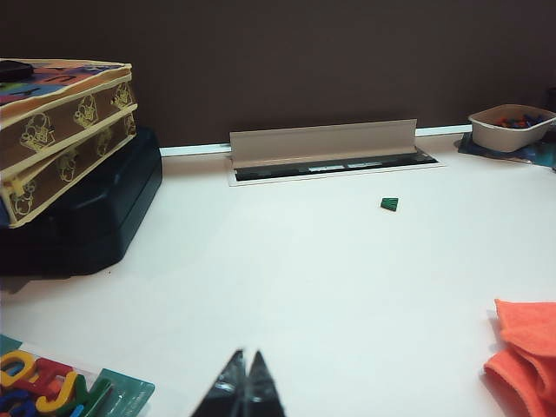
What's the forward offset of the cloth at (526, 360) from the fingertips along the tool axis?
Approx. 16.5 cm.

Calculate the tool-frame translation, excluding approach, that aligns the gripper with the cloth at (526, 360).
The gripper should go 20.8 cm to the right and 19.0 cm down.

